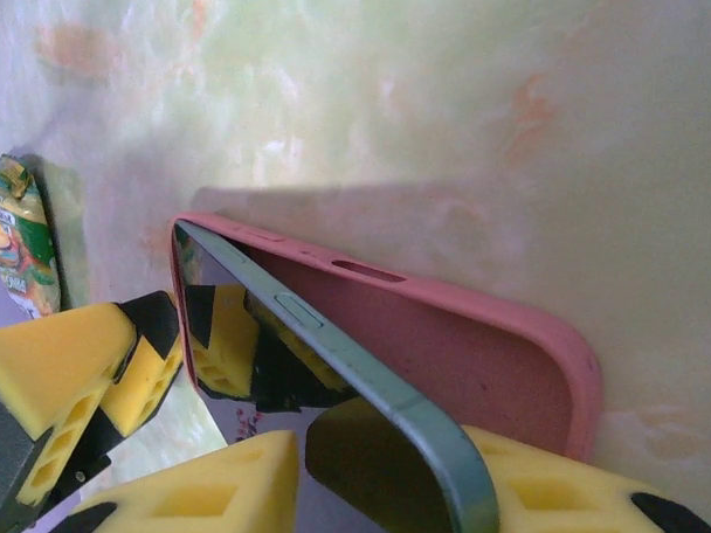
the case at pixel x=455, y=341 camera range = 10 cm
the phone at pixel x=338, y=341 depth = 8 cm
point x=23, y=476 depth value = 13 cm
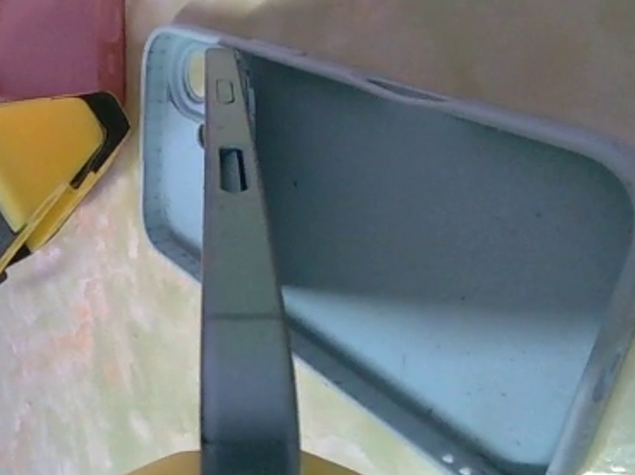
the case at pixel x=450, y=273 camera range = 15 cm
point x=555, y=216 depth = 13 cm
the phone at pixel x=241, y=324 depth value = 7 cm
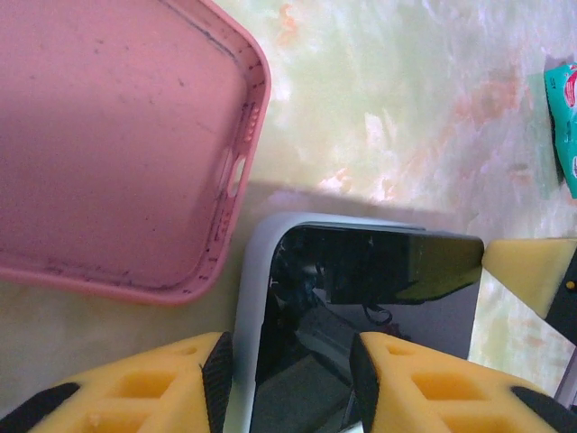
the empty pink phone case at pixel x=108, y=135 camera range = 8 cm
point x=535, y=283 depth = 16 cm
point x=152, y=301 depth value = 8 cm
